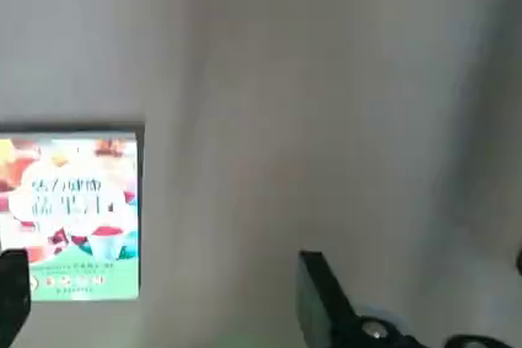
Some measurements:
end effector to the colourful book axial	0.407 meters
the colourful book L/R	left
